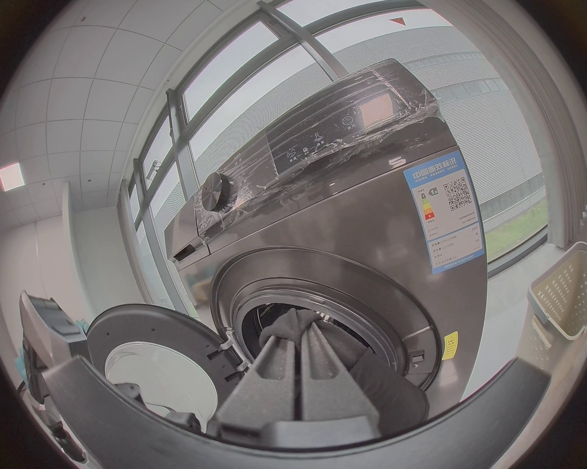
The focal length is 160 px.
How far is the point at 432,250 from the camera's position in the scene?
126 millimetres

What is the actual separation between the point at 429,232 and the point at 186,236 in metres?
0.39

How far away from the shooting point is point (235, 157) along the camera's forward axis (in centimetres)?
20.9

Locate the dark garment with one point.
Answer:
(293,324)

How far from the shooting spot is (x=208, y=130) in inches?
47.60

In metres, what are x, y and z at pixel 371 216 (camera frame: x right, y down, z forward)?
(0.076, -0.017, 0.146)

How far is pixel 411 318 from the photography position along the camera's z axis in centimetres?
15.0

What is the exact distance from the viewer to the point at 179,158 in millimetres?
1231

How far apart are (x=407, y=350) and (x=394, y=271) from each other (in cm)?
13.3

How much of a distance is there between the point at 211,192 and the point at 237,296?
0.626 feet

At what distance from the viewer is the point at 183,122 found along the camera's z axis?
1261 millimetres

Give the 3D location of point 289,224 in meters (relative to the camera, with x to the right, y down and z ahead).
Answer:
(-0.005, -0.010, 0.186)

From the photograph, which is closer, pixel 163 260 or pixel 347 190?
pixel 347 190

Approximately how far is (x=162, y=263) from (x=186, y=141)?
1750mm

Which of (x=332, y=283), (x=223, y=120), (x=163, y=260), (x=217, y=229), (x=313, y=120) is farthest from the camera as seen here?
(x=163, y=260)

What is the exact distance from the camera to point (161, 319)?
253mm

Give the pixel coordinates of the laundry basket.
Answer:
[560, 293]

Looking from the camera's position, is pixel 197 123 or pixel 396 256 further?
pixel 197 123

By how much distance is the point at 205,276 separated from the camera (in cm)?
29.7
